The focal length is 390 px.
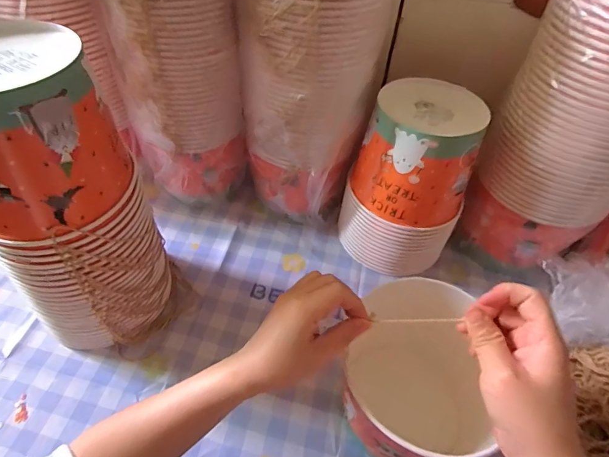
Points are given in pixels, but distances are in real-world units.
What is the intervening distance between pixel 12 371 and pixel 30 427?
77 millimetres

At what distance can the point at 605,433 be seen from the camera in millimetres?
447

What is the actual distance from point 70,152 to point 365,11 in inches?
12.31

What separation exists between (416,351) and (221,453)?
248mm

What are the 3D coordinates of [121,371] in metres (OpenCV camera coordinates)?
(-0.220, 0.170, 0.466)

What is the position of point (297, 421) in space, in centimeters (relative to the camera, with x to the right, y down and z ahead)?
(-1.0, 21.6, 45.4)

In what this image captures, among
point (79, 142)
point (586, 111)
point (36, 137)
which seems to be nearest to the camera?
point (36, 137)

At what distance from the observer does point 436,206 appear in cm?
49.8

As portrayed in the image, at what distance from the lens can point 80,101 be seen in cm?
29.6

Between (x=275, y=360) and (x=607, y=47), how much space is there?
1.312 feet

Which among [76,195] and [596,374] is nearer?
[76,195]

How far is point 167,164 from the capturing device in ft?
1.85

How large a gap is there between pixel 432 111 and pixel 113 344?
19.25 inches

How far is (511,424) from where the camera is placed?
26.3cm

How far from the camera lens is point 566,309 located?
0.51m

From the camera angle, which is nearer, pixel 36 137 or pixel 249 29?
pixel 36 137

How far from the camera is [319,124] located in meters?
0.47

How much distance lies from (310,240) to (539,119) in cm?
34.2

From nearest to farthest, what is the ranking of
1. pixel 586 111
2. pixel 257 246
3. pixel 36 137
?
1. pixel 36 137
2. pixel 586 111
3. pixel 257 246

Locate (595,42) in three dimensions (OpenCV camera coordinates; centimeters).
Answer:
(26.4, -17.1, 36.5)

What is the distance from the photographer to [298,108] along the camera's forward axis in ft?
1.50

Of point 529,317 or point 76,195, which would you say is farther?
point 76,195

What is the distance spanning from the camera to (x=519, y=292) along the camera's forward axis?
0.947 feet
